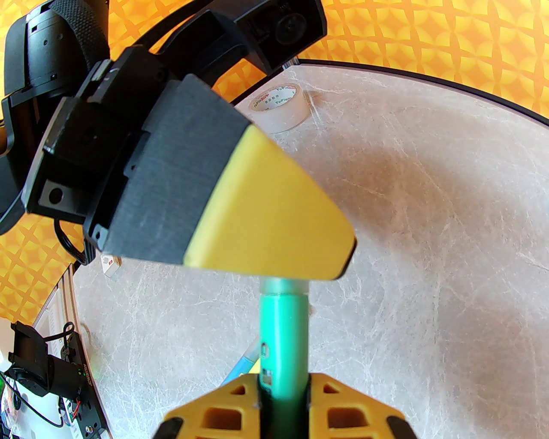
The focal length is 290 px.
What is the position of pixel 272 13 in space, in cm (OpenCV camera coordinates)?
(-0.2, -9.1, 9.1)

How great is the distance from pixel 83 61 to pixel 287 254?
0.342 feet

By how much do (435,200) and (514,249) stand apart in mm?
103

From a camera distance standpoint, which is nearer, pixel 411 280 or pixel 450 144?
pixel 411 280

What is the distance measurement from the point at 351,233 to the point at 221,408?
0.194 feet

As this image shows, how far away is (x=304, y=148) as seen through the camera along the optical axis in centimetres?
39.2

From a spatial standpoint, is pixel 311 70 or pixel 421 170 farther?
pixel 311 70

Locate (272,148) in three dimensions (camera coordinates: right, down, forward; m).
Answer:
(-0.001, -0.019, 0.060)

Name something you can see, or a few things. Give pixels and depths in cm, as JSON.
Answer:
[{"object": "green pen", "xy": [282, 333], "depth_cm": 7.6}, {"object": "pale cap", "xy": [282, 286], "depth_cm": 7.9}, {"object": "table", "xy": [429, 214], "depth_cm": 26.0}]

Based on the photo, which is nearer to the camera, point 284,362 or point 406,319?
point 284,362

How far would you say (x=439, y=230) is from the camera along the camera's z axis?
24.7 centimetres

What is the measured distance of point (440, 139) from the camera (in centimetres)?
30.5

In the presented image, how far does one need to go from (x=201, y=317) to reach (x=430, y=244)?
249 millimetres

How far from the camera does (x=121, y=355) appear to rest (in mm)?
316

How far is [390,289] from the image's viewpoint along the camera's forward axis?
23.8 centimetres

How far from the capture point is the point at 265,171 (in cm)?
6.0

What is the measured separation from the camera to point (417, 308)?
217mm

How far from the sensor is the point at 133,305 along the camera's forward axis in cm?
35.7
